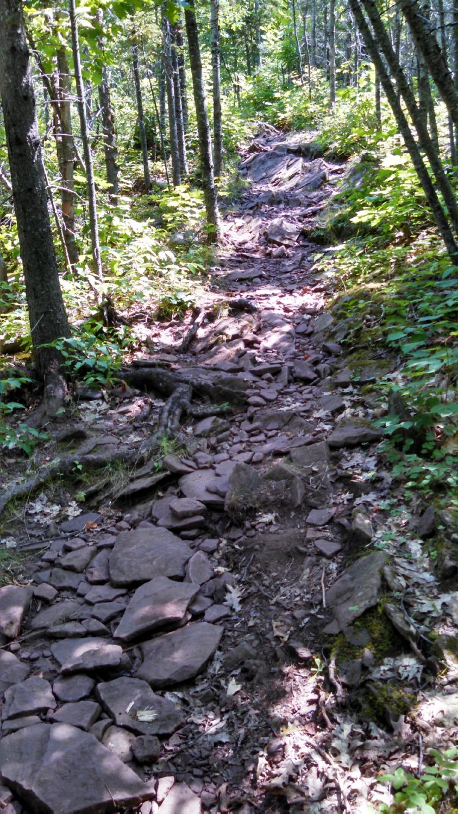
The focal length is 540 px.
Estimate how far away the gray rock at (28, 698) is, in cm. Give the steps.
Opposite edges: (1, 713), (55, 701)
True span ≈ 31.1 cm
Span in the image = √((55 - 1)² + (713 - 701)²) = 55 px
Depth = focal length × true span / span in the image = 540 × 31.1 / 55 = 305.3 cm
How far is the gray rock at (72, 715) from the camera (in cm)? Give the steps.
Opposite edges: (56, 709), (95, 721)
True span ≈ 22.3 cm
Span in the image = √((95 - 56)² + (721 - 709)²) = 41 px
Depth = focal length × true span / span in the image = 540 × 22.3 / 41 = 293.7 cm
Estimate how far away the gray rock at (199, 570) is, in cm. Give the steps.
Opposite edges: (199, 550), (199, 586)
True span ≈ 25.7 cm
Span in the image = 586 - 550 = 36 px
Depth = focal length × true span / span in the image = 540 × 25.7 / 36 = 385.5 cm
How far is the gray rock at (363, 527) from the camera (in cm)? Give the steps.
Opposite edges: (362, 513), (363, 540)
True span ≈ 17.8 cm
Span in the image = √((363 - 362)² + (540 - 513)²) = 27 px
Depth = focal length × true span / span in the image = 540 × 17.8 / 27 = 356.0 cm
